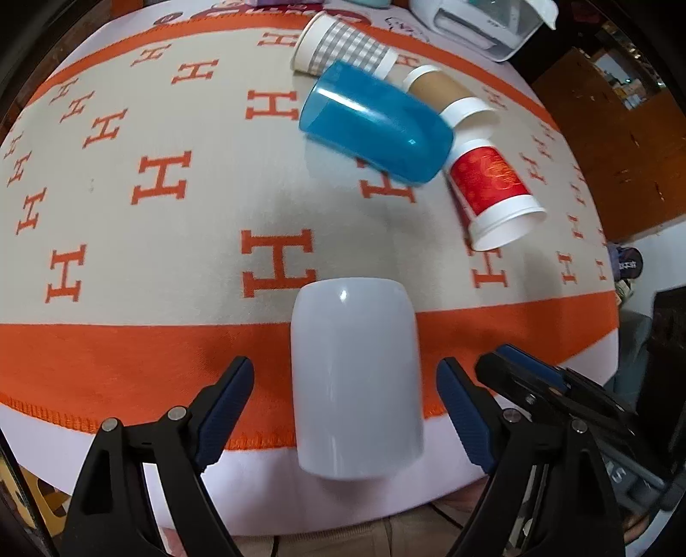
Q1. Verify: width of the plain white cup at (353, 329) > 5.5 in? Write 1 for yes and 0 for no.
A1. 0

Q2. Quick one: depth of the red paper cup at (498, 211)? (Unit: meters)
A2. ~0.15 m

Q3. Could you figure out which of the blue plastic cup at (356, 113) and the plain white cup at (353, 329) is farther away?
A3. The blue plastic cup

